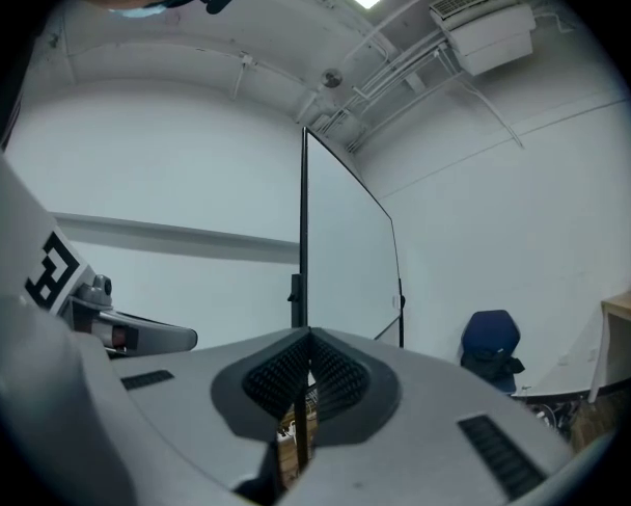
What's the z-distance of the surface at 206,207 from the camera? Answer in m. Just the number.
0.90
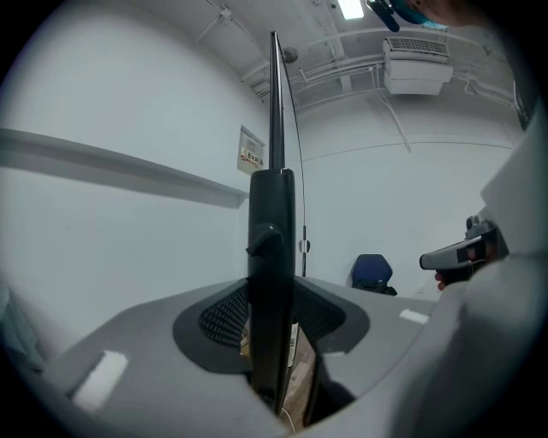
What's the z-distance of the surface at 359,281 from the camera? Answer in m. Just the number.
1.17
